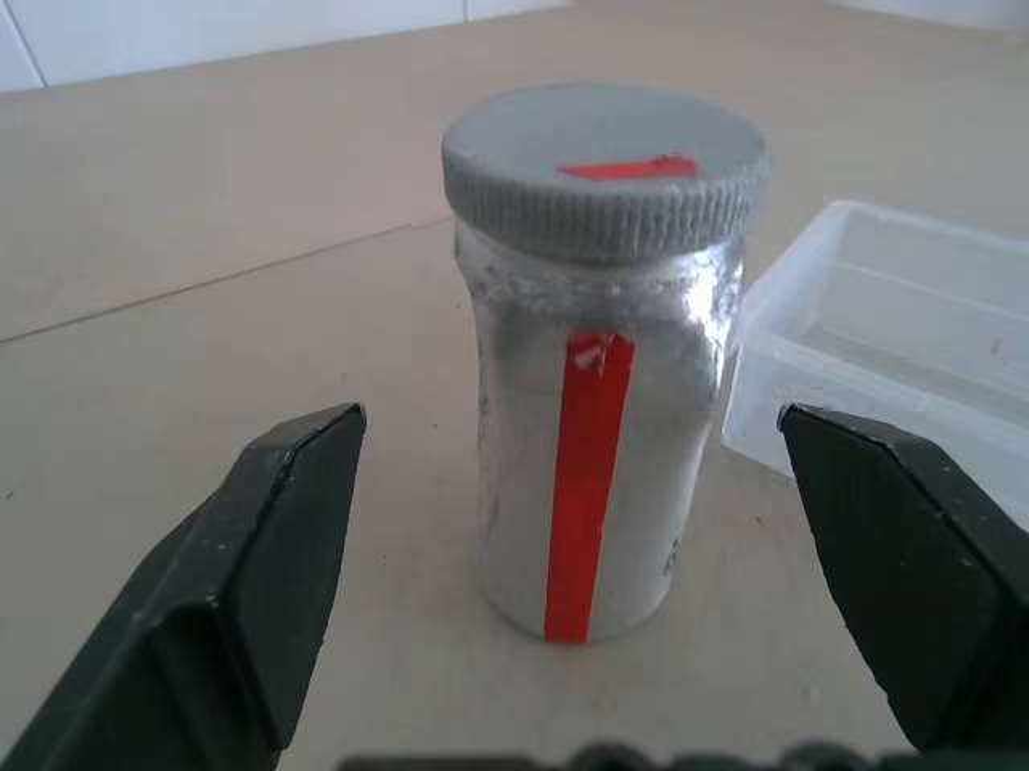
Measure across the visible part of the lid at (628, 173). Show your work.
Actual size ≈ 4.5 cm
Opposite edges: (444, 173), (767, 173)
Size in pixels = 767 - 444 = 323 px
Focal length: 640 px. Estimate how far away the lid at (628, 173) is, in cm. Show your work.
Depth = focal length × actual size / size in pixels = 640 × 4.5 / 323 = 8.9 cm
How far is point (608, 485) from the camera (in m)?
0.11
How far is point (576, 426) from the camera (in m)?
0.10
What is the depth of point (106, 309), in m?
0.25
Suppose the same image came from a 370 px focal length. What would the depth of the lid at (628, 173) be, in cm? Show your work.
Depth = focal length × actual size / size in pixels = 370 × 4.5 / 323 = 5.2 cm
